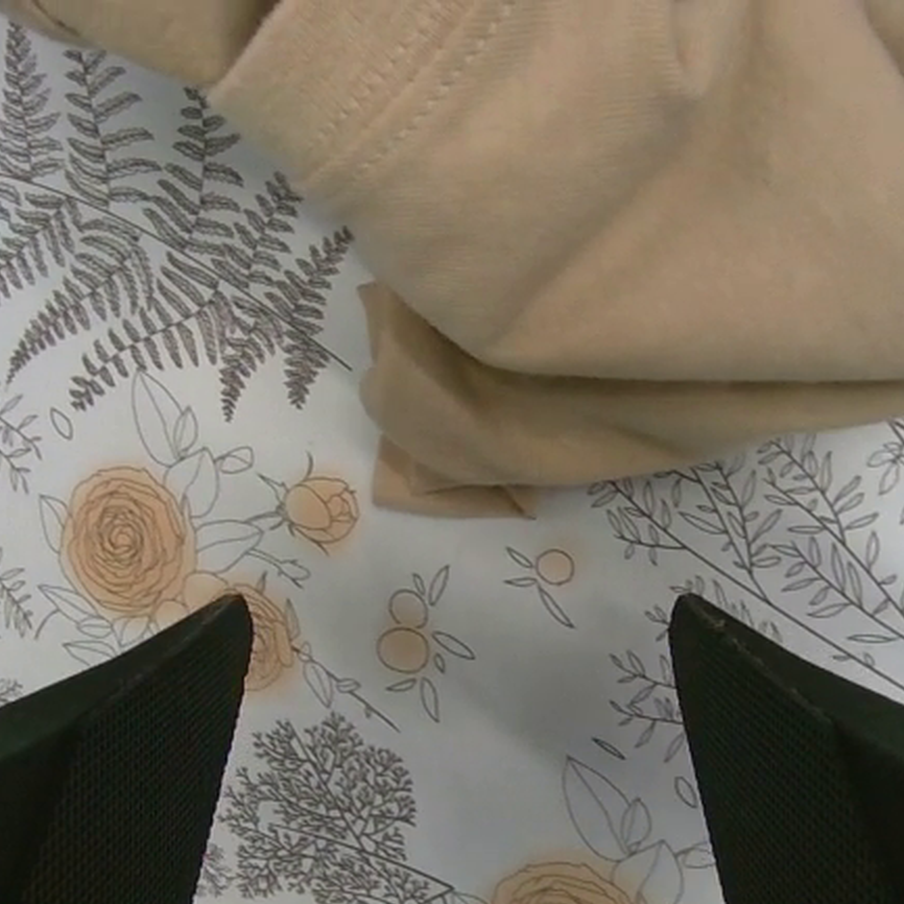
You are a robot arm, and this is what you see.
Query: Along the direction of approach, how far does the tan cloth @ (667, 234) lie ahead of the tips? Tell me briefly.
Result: The along-axis distance from the fingertips to the tan cloth @ (667, 234) works out to 1.1 in.
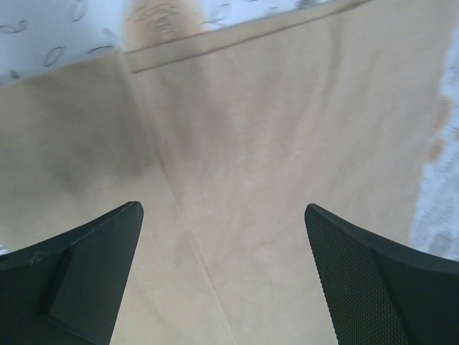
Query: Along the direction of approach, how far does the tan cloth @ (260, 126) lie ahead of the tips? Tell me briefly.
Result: The along-axis distance from the fingertips to the tan cloth @ (260, 126) works out to 3.1 in.
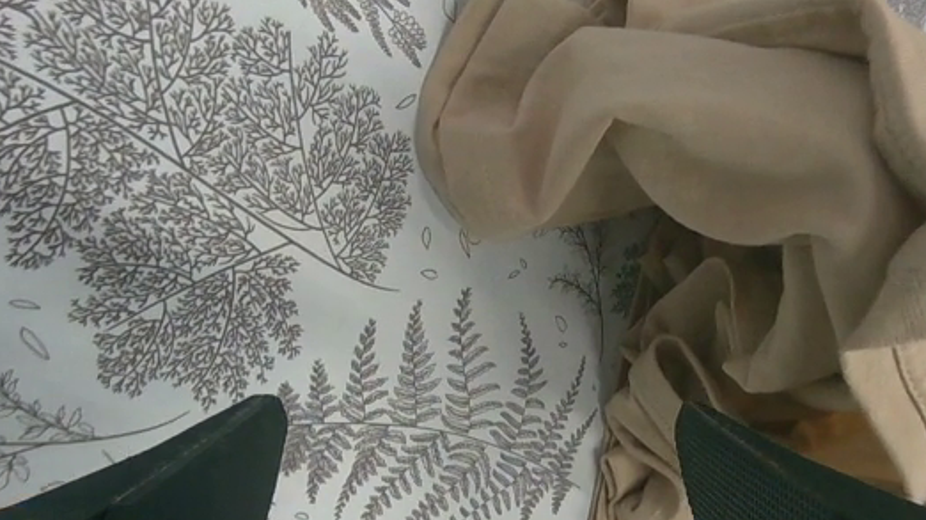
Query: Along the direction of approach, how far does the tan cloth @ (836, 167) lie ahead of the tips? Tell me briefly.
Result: The along-axis distance from the fingertips to the tan cloth @ (836, 167) works out to 1.5 in.
